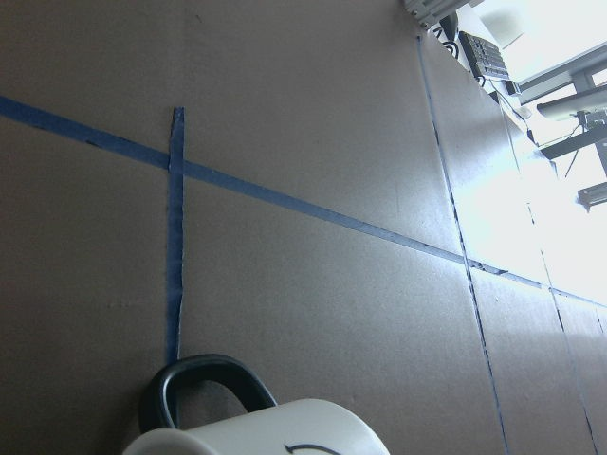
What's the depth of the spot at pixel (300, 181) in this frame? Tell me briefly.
33.4 cm.

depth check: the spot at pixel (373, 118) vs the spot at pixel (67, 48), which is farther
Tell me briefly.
Probably the spot at pixel (373, 118).

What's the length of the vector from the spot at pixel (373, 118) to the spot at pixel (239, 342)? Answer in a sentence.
My estimate is 29.5 cm.

